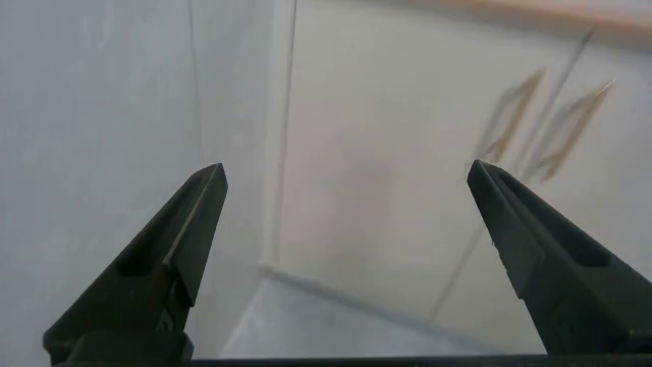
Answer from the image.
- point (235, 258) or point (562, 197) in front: Point (562, 197).
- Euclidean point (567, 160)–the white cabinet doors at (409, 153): 0.235m.
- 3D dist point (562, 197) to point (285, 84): 0.486m.
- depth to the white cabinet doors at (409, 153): 0.558m.
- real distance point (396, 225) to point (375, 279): 0.165m.
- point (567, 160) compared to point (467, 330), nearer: Point (567, 160).
